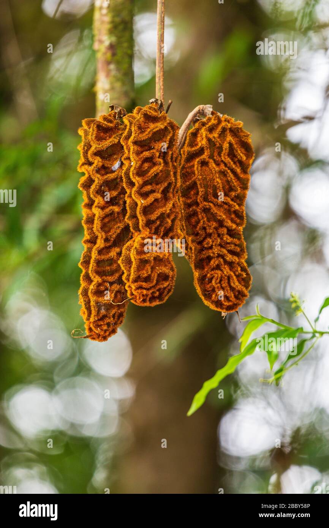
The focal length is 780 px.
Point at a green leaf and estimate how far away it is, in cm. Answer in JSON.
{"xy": [220, 376], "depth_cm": 41.3}
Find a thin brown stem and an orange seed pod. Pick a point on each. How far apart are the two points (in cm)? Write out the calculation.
Thin brown stem: pixel (190, 120), depth ≈ 42.0 cm
Orange seed pod: pixel (102, 226), depth ≈ 40.8 cm
Difference in the image plane ≈ 7.4 cm
Depth difference = 42.0 - 40.8 = 1.2 cm
Straight-line distance = √(difference in the image plane² + depth difference²) = √(7.4² + 1.2²) = 7.5 cm
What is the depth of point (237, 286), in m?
0.415
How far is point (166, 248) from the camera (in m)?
0.402
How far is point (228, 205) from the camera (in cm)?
40.9
